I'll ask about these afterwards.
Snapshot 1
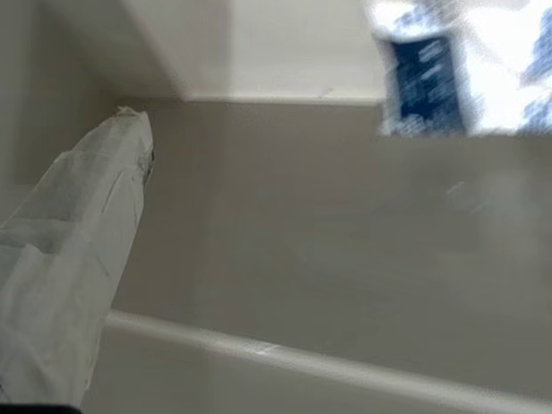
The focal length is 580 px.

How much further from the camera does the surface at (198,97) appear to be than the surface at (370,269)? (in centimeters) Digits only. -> 10.6
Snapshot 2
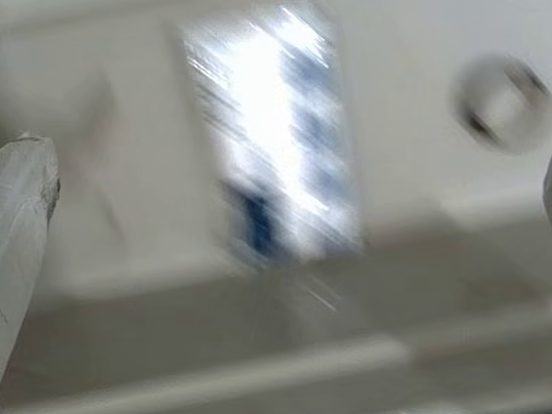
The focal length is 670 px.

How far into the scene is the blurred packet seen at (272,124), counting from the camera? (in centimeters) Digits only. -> 53.1
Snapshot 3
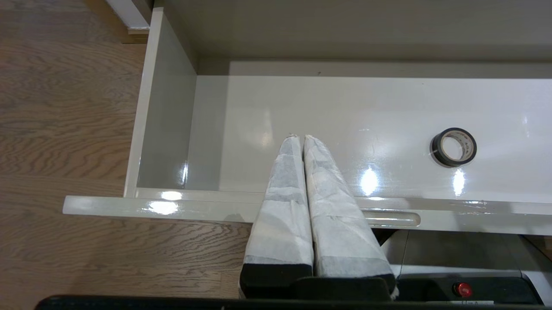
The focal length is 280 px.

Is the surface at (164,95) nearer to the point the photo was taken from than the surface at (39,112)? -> yes
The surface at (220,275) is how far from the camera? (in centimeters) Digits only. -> 77.9
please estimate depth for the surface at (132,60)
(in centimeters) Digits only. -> 99.7
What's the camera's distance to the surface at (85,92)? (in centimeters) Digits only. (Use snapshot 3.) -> 97.1
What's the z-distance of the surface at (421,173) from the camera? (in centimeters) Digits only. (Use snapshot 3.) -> 45.1
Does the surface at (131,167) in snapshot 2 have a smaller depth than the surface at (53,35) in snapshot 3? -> yes
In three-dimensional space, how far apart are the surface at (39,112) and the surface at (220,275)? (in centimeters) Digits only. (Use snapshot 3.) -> 84.7
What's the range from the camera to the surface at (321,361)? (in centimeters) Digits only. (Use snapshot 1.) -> 25.9
